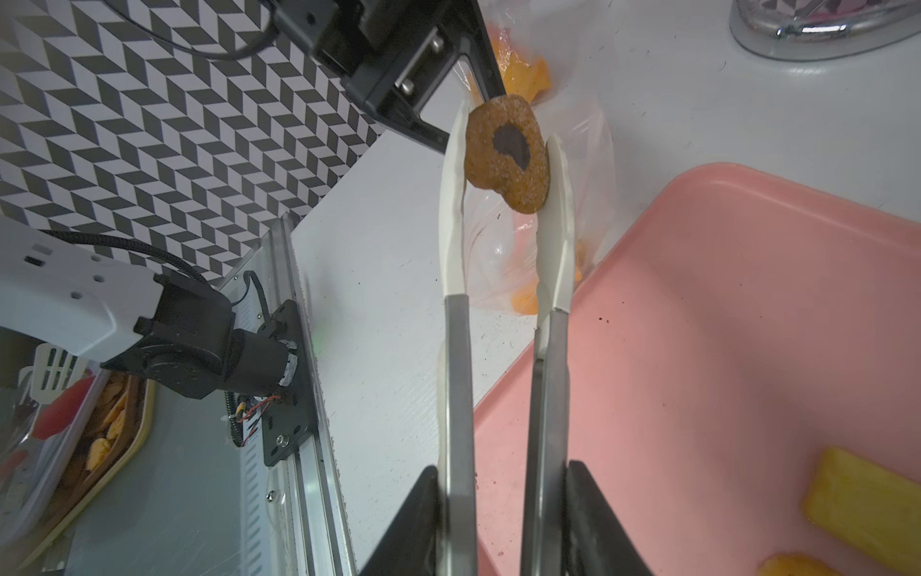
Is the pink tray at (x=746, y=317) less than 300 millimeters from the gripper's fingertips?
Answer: yes
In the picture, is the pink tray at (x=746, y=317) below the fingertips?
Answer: no
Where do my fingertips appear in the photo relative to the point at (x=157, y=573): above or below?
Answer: above
